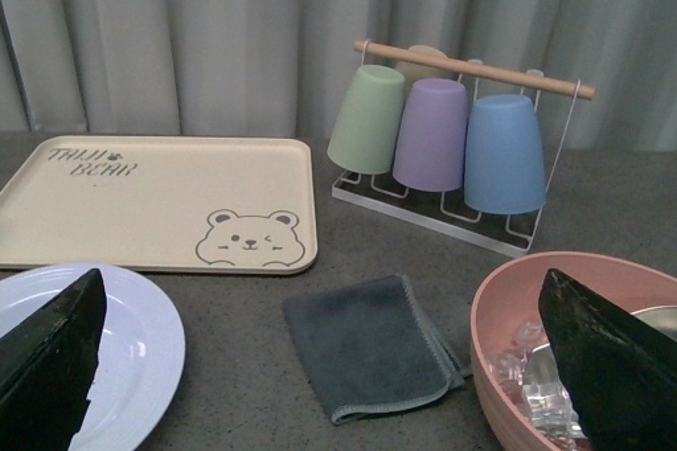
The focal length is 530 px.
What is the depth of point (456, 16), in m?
0.721
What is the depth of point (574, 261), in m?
0.416
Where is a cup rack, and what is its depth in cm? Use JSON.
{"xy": [475, 70], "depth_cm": 56.1}
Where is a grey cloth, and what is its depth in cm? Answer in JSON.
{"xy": [368, 341], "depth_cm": 45.4}
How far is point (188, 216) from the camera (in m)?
0.626
